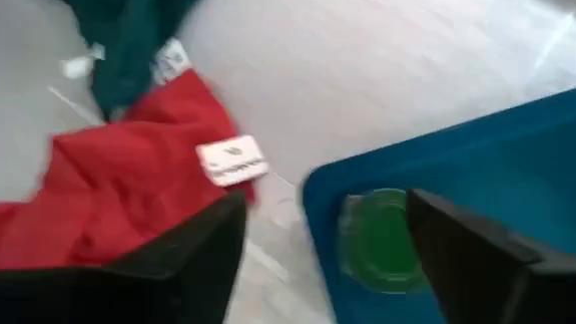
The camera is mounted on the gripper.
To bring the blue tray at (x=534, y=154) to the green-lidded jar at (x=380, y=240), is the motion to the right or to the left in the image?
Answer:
left
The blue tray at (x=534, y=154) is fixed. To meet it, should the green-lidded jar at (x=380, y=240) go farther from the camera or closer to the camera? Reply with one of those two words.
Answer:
farther
